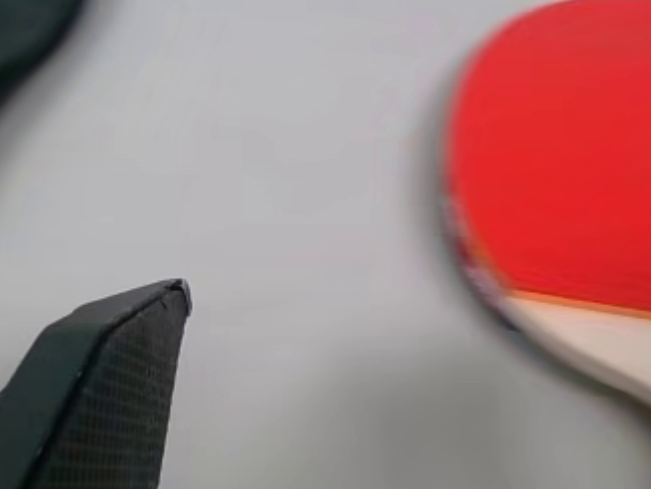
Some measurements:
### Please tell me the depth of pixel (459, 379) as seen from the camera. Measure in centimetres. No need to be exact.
18 cm

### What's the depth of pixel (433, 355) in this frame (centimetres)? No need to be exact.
18 cm

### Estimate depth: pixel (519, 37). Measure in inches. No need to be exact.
11 in

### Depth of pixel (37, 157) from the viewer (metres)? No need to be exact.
0.23 m

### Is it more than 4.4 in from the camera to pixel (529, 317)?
yes

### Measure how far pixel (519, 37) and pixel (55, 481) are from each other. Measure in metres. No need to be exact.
0.24 m

